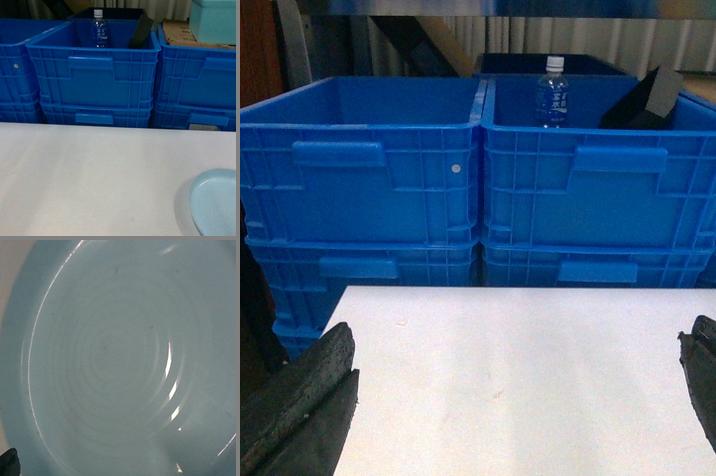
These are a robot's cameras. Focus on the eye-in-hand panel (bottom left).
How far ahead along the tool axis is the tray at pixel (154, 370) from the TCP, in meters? approx. 0.053 m
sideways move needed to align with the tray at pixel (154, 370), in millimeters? right by 13 mm
